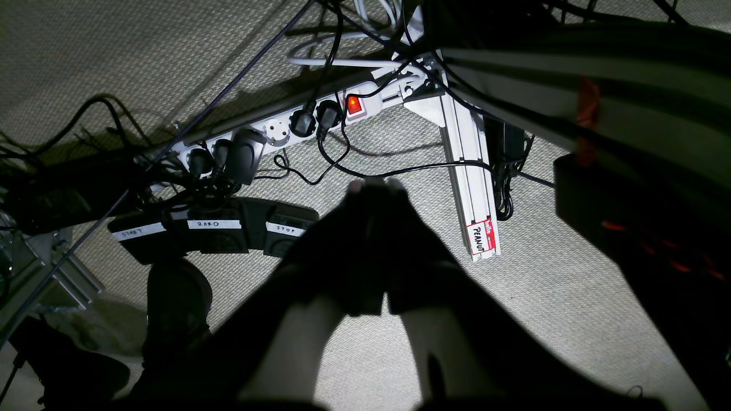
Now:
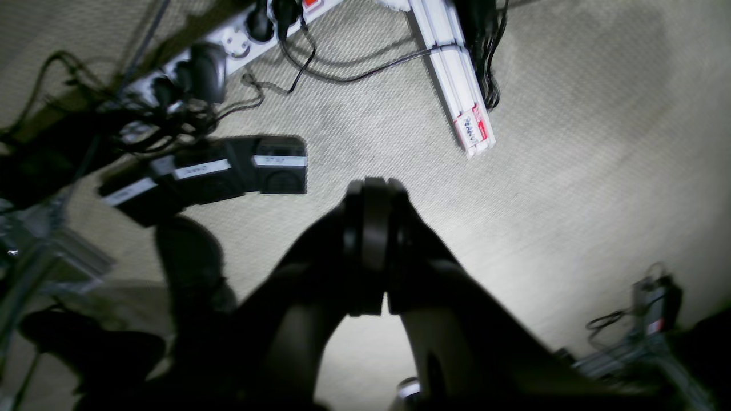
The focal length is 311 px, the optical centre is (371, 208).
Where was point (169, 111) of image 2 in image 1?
[199, 177]
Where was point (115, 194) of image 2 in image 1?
[124, 231]
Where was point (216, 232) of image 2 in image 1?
[210, 278]
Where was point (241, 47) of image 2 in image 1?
[281, 135]
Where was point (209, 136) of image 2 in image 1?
[229, 195]
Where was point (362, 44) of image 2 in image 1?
[393, 143]
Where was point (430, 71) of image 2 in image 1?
[451, 176]
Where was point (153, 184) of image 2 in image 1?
[162, 228]
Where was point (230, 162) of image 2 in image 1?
[242, 223]
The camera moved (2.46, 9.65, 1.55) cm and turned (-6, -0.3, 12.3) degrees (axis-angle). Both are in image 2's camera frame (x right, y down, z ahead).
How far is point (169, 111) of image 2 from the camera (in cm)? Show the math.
Same point in image 1: (199, 177)
Lens distortion: small
Without the rotation = (199, 177) rotated by (6, 0.3, -12.3) degrees = (193, 182)
Disparity in y = 182 − 111 = 71 px
Pixels from centre = 182 − 208 = -26 px
Depth = (focal length × move down − pixels from centre × move ahead) ÷ disparity = (311 × 9.65 − (-26) × 1.55) ÷ 71 = (3001.15 − (-40.3)) ÷ 71 = 3041.45 ÷ 71 = 42.8 cm
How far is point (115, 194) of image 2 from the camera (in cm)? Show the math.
Same point in image 1: (124, 231)
Lens distortion: small
Without the rotation = (124, 231) rotated by (6, 0.3, -12.3) degrees = (136, 250)
Disparity in y = 250 − 194 = 56 px
Pixels from centre = 250 − 208 = 42 px
Depth = (focal length × move down − pixels from centre × move ahead) ÷ disparity = (311 × 9.65 − 42 × 1.55) ÷ 56 = (3001.15 − 65.1) ÷ 56 = 2936.05 ÷ 56 = 52.4 cm
